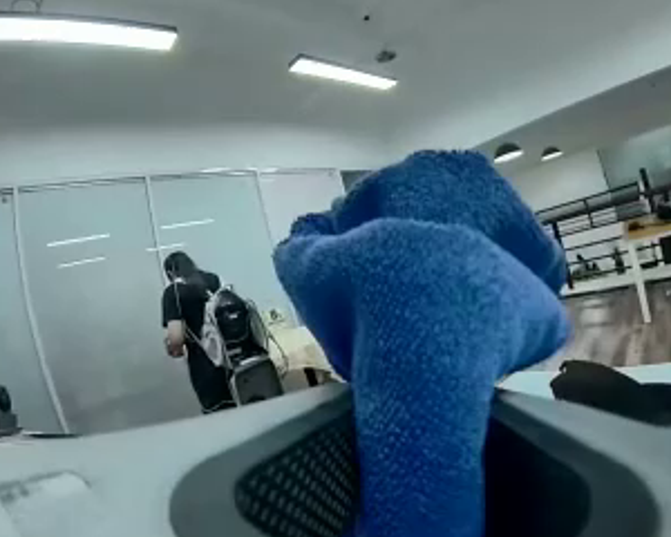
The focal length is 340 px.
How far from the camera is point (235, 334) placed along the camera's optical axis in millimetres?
1961

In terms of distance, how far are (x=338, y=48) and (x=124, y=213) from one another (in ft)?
8.608

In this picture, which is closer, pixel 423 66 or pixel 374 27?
pixel 374 27

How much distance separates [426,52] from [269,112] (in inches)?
80.81

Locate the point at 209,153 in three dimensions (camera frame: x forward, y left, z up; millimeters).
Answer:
(3086, 1228, 1047)

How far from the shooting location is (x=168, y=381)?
2.678 m

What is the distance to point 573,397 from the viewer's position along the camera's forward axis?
465mm

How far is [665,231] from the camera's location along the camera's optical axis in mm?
1712

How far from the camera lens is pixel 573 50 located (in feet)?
8.196

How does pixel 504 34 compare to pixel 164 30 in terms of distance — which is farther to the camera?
pixel 504 34

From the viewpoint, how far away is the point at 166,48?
185.8 centimetres

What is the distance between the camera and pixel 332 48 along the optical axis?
315.6 centimetres

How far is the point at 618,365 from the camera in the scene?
1689mm

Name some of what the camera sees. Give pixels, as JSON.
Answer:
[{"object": "cloth", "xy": [423, 336]}]

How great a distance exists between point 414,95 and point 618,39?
8.836ft

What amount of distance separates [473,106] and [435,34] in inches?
39.61

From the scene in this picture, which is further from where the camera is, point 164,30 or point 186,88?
point 186,88

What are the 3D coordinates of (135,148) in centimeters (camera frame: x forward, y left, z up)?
(271.4, 177.0, 95.9)
